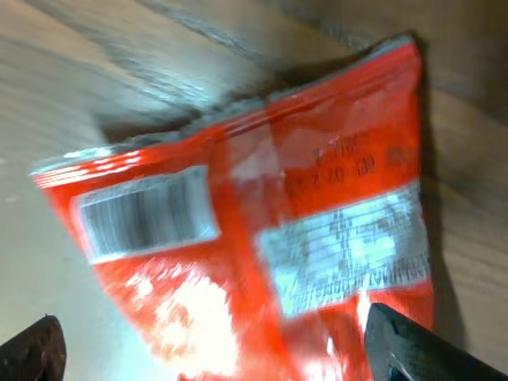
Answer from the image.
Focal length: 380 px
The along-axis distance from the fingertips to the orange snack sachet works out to 3 centimeters.
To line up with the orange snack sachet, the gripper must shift right.
